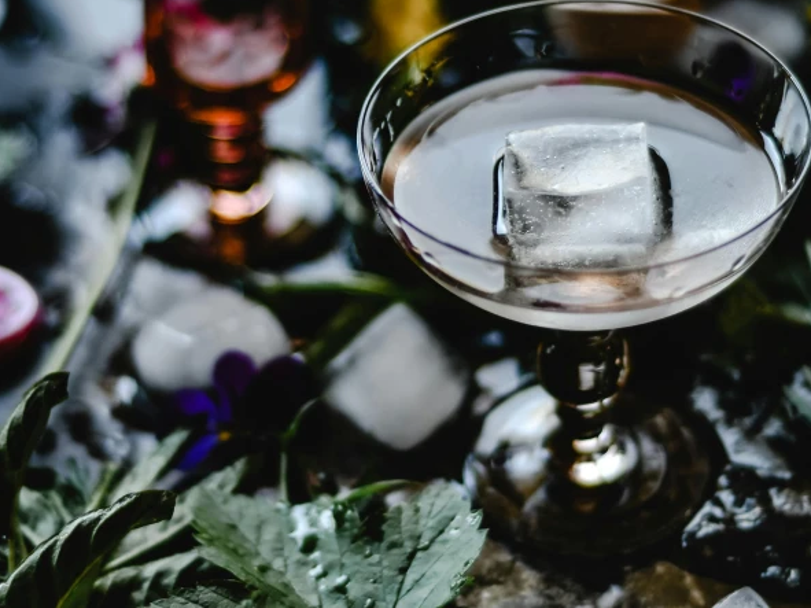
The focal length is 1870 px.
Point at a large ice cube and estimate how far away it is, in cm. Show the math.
Position in the image: (579, 195)
Edges: (502, 194), (659, 196)
Size in pixels = sqrt((659 - 502)**2 + (196 - 194)**2) = 157 px
True size ~ 3.2 cm
Distance = focal length * true size / size in pixels = 1870 * 3.2 / 157 = 38.1 cm
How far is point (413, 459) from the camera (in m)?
0.428
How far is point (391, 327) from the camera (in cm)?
44.1
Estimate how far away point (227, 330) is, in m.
0.441
